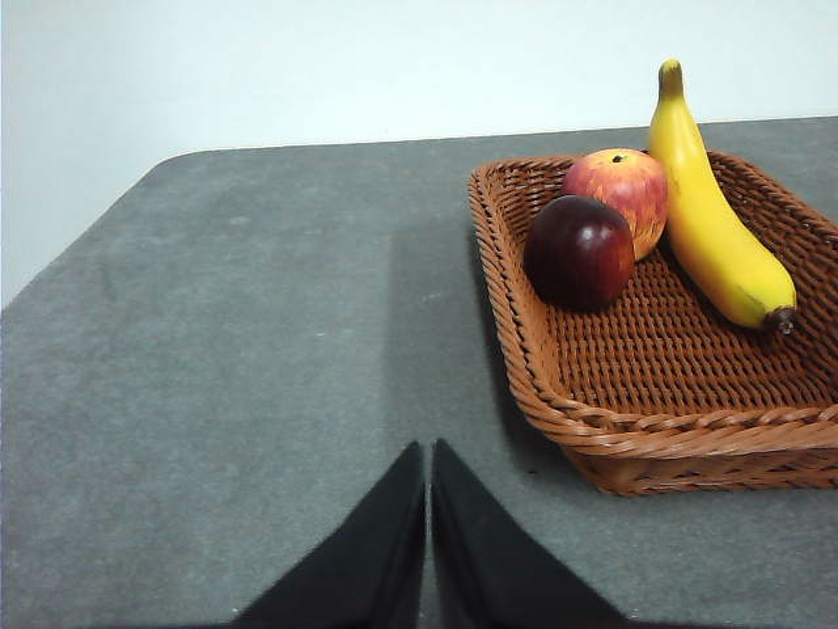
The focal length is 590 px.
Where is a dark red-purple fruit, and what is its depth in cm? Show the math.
Pixel: (578, 249)
Opposite edges: (568, 307), (592, 198)
Apparent size = √((592 − 568)² + (307 − 198)²) = 112 px
Real size ≈ 6.4 cm
Depth = focal length × real size ÷ apparent size = 590 × 6.4 ÷ 112 = 33.7 cm
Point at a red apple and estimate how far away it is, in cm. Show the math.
Pixel: (623, 177)
Opposite edges: (587, 156), (663, 226)
Apparent size = √((663 − 587)² + (226 − 156)²) = 103 px
Real size ≈ 6.6 cm
Depth = focal length × real size ÷ apparent size = 590 × 6.6 ÷ 103 = 37.8 cm
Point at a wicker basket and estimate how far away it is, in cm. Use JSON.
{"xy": [661, 396], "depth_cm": 29.5}
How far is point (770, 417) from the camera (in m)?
0.205
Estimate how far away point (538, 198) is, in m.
0.447
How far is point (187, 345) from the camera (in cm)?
36.7
